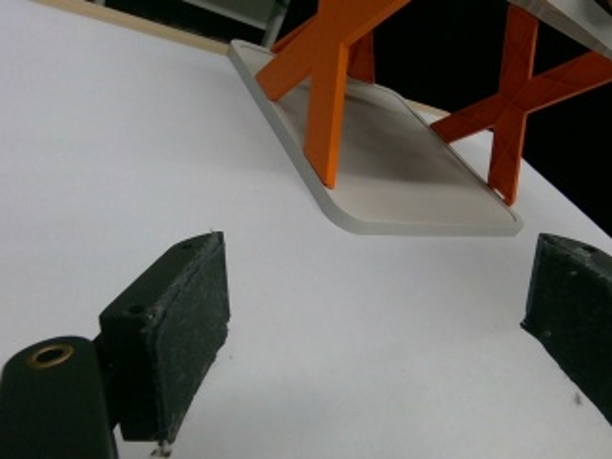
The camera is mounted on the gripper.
Q1. So how far is pixel (x=337, y=46) from pixel (x=393, y=408) in inches? Format: JSON
A1. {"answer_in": 8.6}

Q2. Estimate the distance that separates pixel (x=203, y=127) and pixel (x=285, y=230). Give it in inches. Format: JSON
A2. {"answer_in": 4.0}

Q3. Okay, pixel (x=285, y=230) versus pixel (x=586, y=289): which one's closer to the camera? Format: JSON
A3. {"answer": "pixel (x=586, y=289)"}

Q4. In the actual world, pixel (x=180, y=335) is how far from pixel (x=586, y=289) in inches? Format: JSON
A4. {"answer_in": 3.1}

Q5. Give me the range from the camera to pixel (x=393, y=408). Give it in inches. Format: JSON
A5. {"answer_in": 7.2}

Q6. Quick one: pixel (x=203, y=127) or pixel (x=479, y=398), which is farther out from the camera? Format: JSON
A6. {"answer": "pixel (x=203, y=127)"}

Q7. What's the depth of pixel (x=180, y=335) in this frame in inches? Format: JSON
A7. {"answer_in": 2.9}

